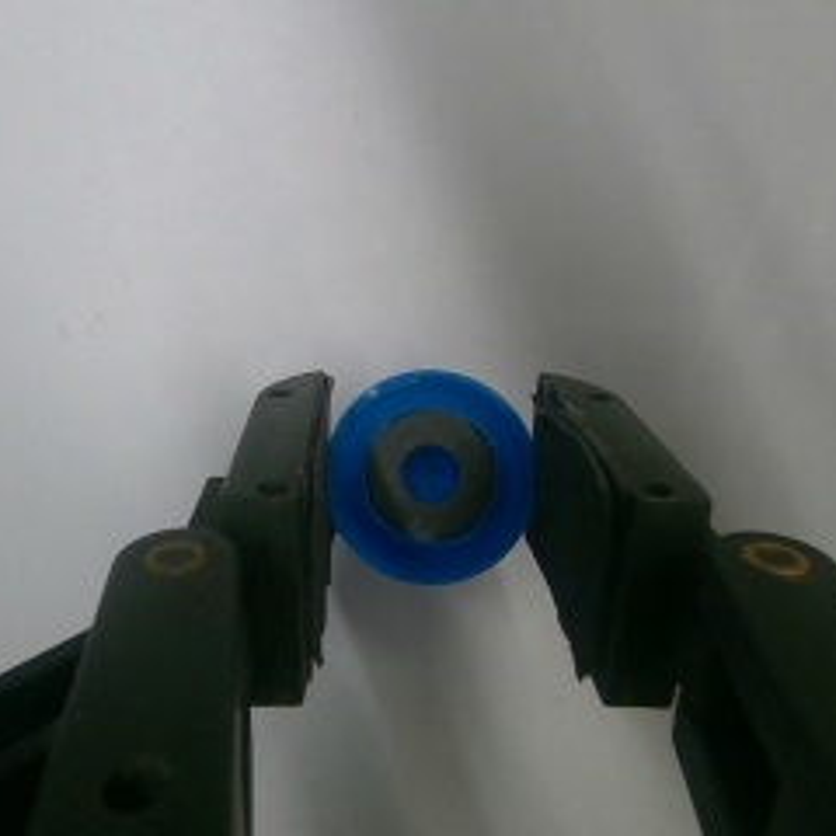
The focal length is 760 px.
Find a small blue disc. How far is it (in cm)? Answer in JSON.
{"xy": [419, 562], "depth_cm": 9.7}
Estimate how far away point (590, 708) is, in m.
0.120
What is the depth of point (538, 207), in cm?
13.3
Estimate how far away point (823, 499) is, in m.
0.128
